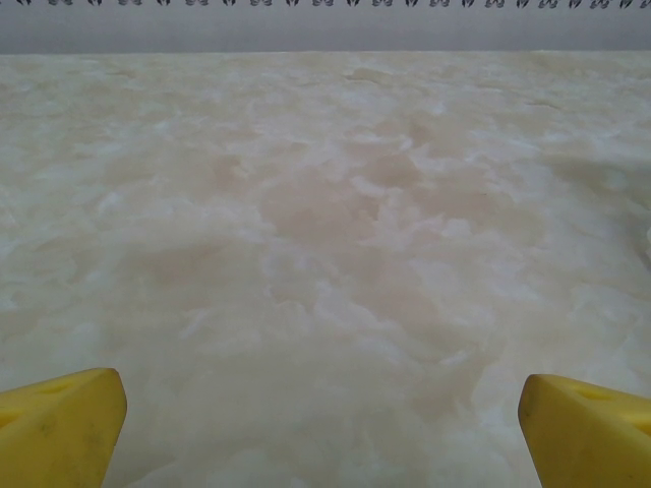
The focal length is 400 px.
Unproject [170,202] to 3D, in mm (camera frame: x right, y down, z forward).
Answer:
(-89, -27, 239)

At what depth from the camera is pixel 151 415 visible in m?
0.155

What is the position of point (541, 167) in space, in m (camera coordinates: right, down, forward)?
(0.157, -0.057, 0.280)

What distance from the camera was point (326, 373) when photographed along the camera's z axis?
0.170 meters

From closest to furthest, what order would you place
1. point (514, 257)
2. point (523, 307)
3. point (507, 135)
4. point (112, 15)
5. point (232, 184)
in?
point (523, 307)
point (514, 257)
point (232, 184)
point (507, 135)
point (112, 15)

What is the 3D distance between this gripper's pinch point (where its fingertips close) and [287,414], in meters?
0.073

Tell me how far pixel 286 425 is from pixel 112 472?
6.4 centimetres

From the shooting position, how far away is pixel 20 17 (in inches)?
14.33

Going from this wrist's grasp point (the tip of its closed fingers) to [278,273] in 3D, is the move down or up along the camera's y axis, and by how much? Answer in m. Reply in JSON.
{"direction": "up", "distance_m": 0.021}

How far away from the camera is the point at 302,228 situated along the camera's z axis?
0.229 m

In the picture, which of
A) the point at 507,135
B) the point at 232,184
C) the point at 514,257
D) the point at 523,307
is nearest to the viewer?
the point at 523,307

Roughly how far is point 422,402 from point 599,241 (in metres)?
0.155

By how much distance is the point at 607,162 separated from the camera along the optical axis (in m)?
0.288

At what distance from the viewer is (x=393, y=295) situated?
0.200m

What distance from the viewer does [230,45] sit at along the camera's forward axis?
1.326ft

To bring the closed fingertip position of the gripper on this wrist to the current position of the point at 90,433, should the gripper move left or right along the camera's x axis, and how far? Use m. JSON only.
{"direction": "left", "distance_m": 0.048}

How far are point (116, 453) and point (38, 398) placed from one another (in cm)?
8.9

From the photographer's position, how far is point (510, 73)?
0.385 meters

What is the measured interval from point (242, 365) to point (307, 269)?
6.0 cm

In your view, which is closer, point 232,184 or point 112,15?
point 232,184

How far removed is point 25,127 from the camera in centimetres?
28.8

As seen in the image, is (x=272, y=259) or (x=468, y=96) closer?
(x=272, y=259)

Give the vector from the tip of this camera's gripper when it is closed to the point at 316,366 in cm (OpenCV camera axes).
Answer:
(-0.2, 1.7, 7.9)

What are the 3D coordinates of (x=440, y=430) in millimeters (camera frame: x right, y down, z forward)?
(48, 72, 156)

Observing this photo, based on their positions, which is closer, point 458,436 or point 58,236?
point 458,436

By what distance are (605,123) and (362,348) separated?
301 mm

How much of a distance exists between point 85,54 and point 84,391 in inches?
15.89
